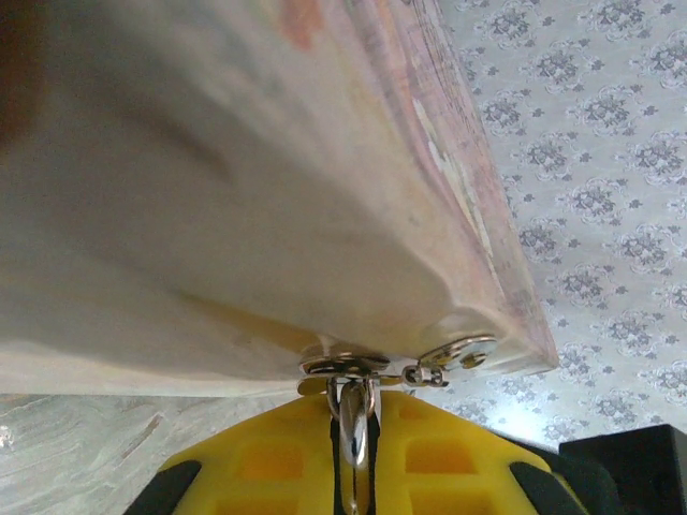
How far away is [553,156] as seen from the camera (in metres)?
0.575

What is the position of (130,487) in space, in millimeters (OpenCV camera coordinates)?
(-104, 109, 198)

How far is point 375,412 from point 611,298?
0.611m

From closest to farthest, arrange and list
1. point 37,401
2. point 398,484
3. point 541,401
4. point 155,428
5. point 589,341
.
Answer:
point 398,484 → point 37,401 → point 155,428 → point 589,341 → point 541,401

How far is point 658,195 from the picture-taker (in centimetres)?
53.3

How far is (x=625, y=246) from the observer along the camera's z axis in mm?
556

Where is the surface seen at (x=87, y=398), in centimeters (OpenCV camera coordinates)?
(-10.8, 5.8, 17.3)

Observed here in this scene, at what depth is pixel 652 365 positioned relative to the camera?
1.853ft

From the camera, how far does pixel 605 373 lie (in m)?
0.589

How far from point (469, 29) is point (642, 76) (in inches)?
9.08

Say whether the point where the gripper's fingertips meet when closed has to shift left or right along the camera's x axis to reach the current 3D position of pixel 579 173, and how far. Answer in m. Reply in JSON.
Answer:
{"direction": "right", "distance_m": 0.310}

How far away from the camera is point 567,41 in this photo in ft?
1.795

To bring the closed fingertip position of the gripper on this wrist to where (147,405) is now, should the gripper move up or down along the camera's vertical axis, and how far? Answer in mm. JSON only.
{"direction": "down", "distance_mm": 36}

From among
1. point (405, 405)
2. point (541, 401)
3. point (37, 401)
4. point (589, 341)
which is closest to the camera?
point (405, 405)

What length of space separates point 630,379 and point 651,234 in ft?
0.663

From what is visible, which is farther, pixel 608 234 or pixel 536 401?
pixel 536 401

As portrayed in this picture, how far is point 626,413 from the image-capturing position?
0.586 metres

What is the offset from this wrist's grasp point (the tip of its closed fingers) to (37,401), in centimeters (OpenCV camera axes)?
(-11.7, 1.8, 6.2)

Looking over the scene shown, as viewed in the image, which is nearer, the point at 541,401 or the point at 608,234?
the point at 608,234

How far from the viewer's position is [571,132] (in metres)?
0.562

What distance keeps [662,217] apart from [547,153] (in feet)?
0.535

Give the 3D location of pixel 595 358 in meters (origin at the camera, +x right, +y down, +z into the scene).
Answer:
(0.349, 0.143, 0.592)

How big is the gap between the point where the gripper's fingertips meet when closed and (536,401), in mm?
638

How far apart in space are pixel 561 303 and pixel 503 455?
60.5 centimetres

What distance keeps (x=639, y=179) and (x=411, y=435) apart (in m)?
0.607

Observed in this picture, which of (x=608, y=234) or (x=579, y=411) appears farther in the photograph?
(x=579, y=411)

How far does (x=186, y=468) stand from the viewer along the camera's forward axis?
61 millimetres
